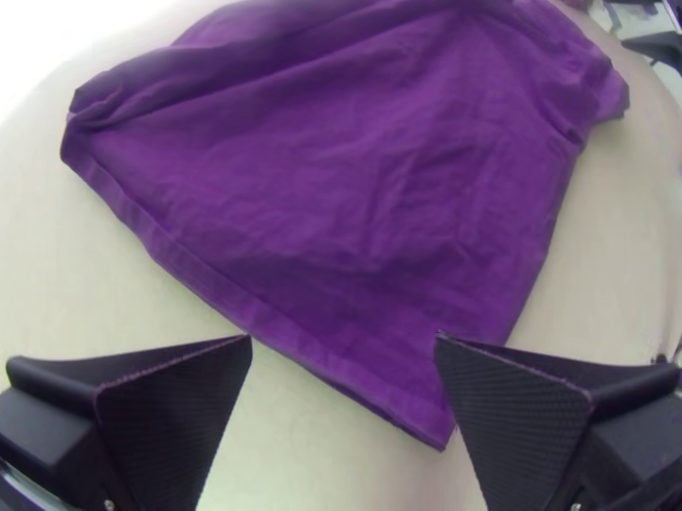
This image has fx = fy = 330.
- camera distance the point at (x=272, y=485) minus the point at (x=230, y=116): -3.9 cm
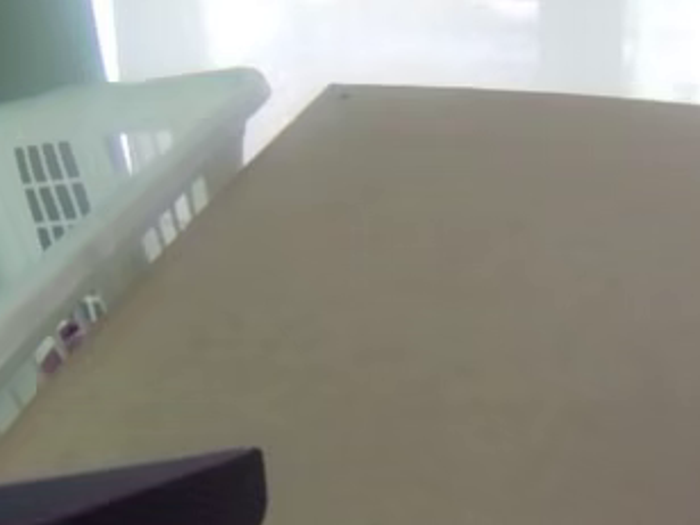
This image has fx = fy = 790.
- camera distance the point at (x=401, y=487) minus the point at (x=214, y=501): 16.8 cm
